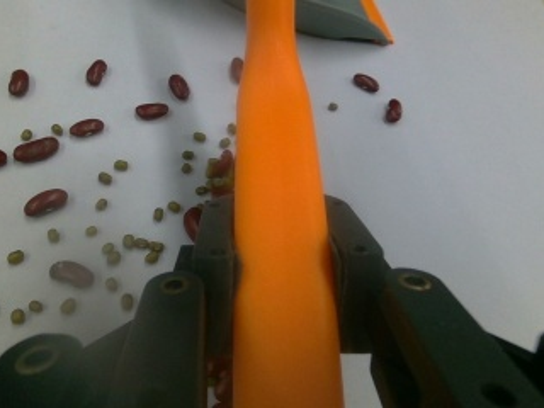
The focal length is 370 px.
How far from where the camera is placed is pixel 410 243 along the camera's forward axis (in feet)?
0.581

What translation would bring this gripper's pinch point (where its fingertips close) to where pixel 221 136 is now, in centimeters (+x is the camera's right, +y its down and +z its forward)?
(-2.4, -3.9, 6.4)

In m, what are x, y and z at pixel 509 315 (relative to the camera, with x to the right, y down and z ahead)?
(0.105, 0.050, 0.174)

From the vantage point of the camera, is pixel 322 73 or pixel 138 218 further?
pixel 322 73

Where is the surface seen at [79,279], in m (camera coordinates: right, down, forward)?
(-0.070, 0.028, 0.129)

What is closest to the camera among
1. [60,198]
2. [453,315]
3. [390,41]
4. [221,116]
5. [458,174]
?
[453,315]

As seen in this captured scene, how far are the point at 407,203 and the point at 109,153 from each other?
0.142 meters

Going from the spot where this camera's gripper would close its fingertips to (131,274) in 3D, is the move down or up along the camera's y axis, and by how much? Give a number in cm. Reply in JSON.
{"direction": "down", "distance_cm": 2.1}

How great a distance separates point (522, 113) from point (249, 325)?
0.811 feet

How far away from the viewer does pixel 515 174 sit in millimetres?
217

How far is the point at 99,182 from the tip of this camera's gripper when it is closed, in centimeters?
8.2

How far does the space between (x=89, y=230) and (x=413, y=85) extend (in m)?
0.199

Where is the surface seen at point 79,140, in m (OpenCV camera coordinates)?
(-0.085, -0.028, 0.156)

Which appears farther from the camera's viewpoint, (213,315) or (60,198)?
(60,198)

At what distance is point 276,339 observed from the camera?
0.235 feet

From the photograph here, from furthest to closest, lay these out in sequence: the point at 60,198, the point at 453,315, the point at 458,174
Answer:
the point at 458,174 > the point at 60,198 > the point at 453,315

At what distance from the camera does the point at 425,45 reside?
0.253 meters

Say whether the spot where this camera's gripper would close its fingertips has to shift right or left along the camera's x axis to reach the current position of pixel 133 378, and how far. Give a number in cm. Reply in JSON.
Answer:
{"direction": "left", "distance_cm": 1.7}

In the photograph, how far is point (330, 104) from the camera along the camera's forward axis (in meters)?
0.201

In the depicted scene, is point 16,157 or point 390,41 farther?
point 390,41

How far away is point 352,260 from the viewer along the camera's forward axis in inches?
3.01

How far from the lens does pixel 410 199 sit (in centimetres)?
18.9

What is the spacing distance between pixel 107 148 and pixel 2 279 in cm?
6.6

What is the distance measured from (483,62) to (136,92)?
228mm

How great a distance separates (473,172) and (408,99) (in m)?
0.055

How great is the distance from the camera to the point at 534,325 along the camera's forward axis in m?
0.175

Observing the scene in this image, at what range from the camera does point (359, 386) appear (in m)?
0.134
